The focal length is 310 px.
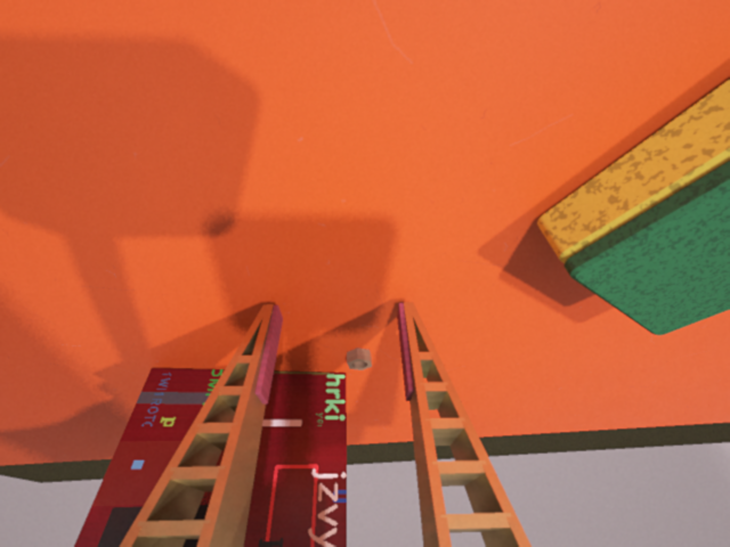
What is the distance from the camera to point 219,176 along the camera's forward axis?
0.298 ft

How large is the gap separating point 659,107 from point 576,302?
0.295 feet

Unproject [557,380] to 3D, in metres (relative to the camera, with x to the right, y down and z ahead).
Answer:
(0.134, 0.074, 0.218)

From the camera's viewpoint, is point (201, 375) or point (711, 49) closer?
point (711, 49)

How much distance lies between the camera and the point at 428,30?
0.07 m

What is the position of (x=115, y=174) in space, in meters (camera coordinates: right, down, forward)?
(-0.071, -0.028, 0.089)

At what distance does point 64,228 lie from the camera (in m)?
0.10

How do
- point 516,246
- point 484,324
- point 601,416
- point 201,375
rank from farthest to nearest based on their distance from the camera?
point 601,416 → point 201,375 → point 484,324 → point 516,246

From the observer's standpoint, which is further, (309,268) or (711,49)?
(309,268)

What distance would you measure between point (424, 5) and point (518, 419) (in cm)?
31.8

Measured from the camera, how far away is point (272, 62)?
0.07 m

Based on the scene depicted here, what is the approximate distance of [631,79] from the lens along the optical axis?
0.08 meters

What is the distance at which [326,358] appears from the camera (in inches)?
7.06

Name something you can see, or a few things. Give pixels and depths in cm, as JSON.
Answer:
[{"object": "nut", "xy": [359, 356], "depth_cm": 16.8}, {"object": "box", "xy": [284, 467], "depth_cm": 15.6}]

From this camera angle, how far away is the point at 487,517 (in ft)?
0.26

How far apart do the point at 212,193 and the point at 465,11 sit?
0.08 metres

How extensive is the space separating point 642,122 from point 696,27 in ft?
0.07

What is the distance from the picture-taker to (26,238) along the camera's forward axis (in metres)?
0.10
